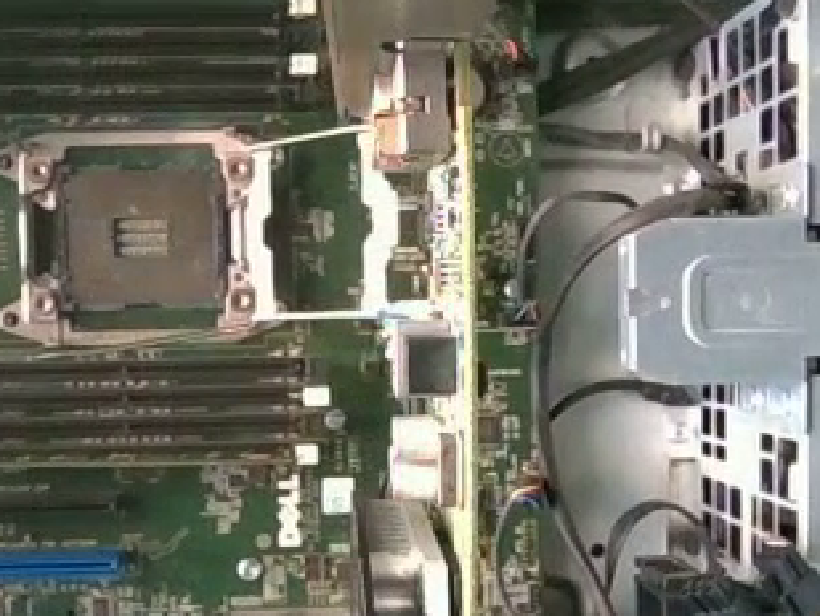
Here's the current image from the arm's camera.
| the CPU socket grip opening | 8.5 cm. |
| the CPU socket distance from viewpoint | 37.2 cm. |
